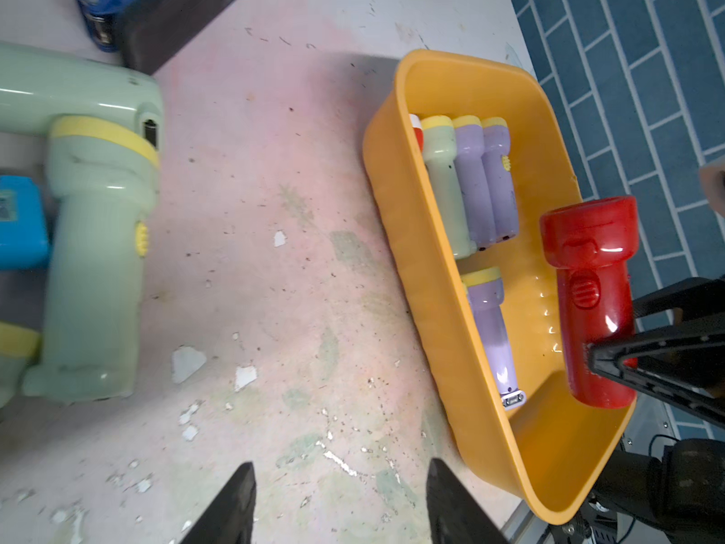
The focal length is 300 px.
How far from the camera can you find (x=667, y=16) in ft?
1.551

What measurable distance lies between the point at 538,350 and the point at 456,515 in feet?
1.221

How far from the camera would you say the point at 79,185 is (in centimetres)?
13.1

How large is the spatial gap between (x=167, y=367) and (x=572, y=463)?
0.338 m

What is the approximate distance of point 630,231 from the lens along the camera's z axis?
0.194 m

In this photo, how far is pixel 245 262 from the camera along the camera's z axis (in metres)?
0.205

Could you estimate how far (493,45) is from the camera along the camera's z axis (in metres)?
0.486

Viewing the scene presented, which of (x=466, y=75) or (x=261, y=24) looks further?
(x=466, y=75)

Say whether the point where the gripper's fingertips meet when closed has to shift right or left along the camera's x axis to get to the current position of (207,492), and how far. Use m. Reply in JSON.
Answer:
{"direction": "left", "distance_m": 0.083}

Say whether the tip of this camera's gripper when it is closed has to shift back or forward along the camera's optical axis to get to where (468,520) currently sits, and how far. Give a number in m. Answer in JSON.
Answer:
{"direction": "back", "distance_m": 0.026}

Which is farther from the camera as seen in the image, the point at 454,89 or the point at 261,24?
the point at 454,89

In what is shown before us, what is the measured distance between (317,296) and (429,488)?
15.9 centimetres

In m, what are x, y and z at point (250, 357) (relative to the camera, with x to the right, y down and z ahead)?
(-0.074, 0.053, 0.194)

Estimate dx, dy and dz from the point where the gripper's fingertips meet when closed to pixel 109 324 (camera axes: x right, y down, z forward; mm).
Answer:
(-109, -34, 38)

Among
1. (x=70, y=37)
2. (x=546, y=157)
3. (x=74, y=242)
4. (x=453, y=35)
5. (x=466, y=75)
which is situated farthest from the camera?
(x=453, y=35)

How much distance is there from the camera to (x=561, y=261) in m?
0.206

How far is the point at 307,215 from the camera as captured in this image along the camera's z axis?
241 mm

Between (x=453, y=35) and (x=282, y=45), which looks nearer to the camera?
(x=282, y=45)

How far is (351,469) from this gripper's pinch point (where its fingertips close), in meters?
0.149

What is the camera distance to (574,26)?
55.2cm

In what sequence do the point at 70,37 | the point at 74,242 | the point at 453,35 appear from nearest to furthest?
the point at 74,242, the point at 70,37, the point at 453,35

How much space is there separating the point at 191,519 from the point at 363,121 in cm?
31.1

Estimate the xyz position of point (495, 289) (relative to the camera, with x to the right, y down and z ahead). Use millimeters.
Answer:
(115, 16, 275)

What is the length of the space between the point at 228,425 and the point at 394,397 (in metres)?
0.132

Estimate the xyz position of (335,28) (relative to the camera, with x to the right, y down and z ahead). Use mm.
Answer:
(-27, -215, 301)

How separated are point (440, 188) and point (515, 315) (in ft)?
0.609

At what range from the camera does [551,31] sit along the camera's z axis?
0.576 m
